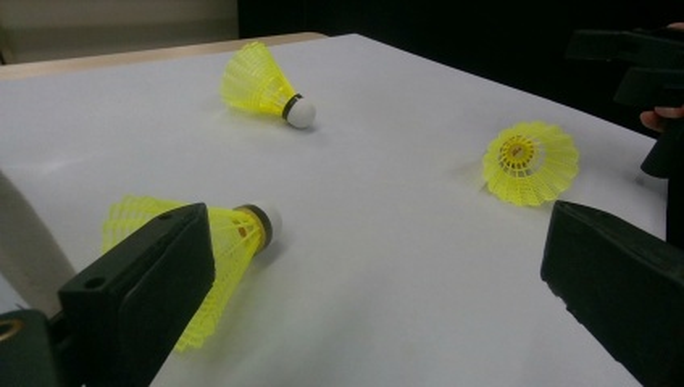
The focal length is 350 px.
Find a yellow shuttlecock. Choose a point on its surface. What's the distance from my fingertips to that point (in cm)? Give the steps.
Where the fingertips would meet: pixel (372, 216), depth ~ 11.4 cm
Yellow shuttlecock: pixel (533, 155), depth ~ 29.4 cm
Ahead = object depth - fingertip depth = 29.4 - 11.4 = 18.0 cm
Right of the fingertips ~ 15.1 cm
Down from the fingertips ~ -4.0 cm
Straight-line distance = sqrt(ahead**2 + right**2 + down**2) = sqrt(18.0**2 + 15.1**2 + (-4.0)**2) = 23.8 cm
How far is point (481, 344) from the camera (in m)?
0.17
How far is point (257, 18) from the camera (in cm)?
142.4
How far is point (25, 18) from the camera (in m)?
1.14
